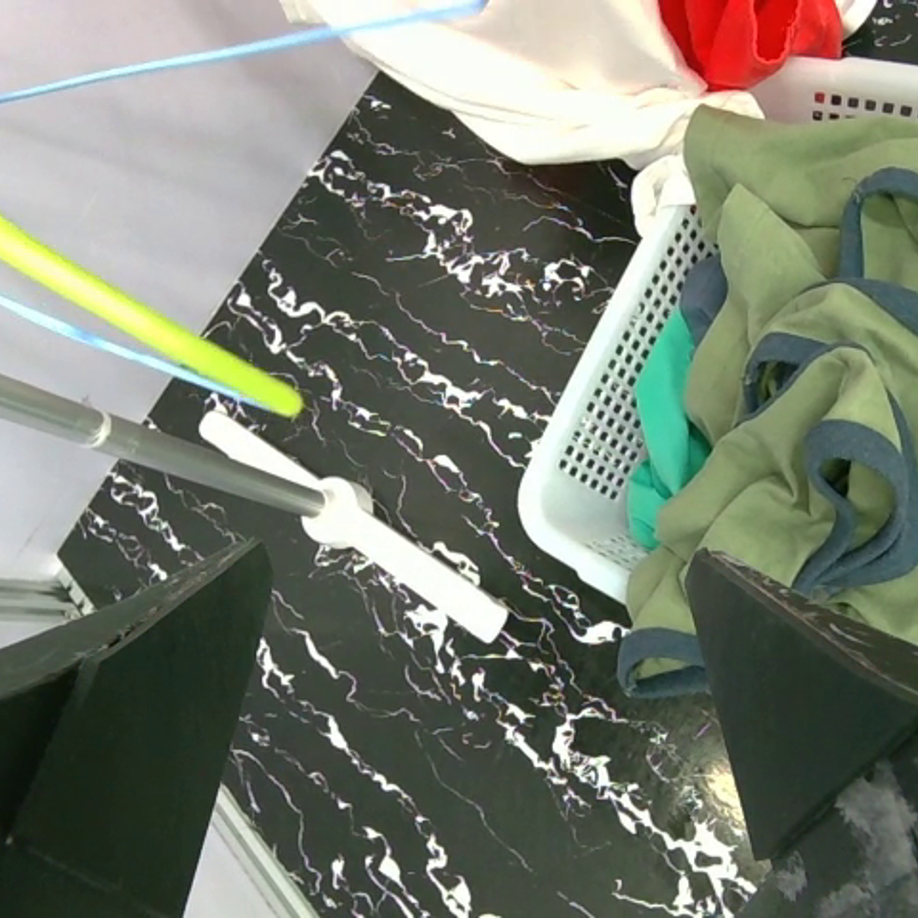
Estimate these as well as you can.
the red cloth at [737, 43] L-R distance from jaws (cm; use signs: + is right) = 14.0
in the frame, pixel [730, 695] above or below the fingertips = below
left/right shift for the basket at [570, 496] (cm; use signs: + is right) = 5.6
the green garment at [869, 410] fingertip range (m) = 0.228
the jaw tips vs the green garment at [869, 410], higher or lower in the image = lower
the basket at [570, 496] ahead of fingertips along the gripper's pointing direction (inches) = 8.7
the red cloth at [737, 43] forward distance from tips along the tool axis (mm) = 368
